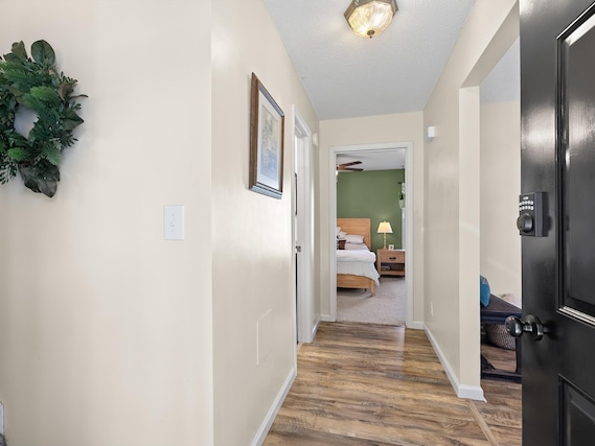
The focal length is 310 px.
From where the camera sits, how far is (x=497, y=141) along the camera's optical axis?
324 centimetres

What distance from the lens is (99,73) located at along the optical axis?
1.25 metres

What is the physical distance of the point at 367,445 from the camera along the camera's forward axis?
65.5 inches

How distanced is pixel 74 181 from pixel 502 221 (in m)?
3.60

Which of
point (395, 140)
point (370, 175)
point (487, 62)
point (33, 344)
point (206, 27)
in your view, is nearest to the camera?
point (206, 27)

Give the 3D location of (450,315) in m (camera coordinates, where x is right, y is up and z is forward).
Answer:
(1.14, -0.70, 2.39)

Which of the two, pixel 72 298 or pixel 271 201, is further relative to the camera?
pixel 271 201

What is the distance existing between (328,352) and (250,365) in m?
1.48

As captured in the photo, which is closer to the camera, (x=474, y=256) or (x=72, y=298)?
(x=72, y=298)

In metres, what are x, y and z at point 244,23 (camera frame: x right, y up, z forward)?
(-0.25, 0.94, 1.46)

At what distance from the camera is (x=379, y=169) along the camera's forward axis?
7128mm

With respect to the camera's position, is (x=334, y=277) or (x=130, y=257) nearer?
(x=130, y=257)

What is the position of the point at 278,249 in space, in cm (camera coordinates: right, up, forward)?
(-12, -17, 198)

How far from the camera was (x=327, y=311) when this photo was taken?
3.70 meters

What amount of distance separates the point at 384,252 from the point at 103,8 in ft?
20.1

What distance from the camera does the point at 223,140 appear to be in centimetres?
124

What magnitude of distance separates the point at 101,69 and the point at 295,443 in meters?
2.01

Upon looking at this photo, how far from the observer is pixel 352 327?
3.49m

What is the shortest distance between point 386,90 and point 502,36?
1391mm

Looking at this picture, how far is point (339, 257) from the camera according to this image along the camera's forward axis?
4.91m

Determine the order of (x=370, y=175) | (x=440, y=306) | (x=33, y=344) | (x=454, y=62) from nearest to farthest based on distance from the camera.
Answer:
1. (x=33, y=344)
2. (x=454, y=62)
3. (x=440, y=306)
4. (x=370, y=175)

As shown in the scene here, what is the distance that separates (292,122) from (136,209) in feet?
4.74

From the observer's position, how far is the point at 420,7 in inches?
71.9
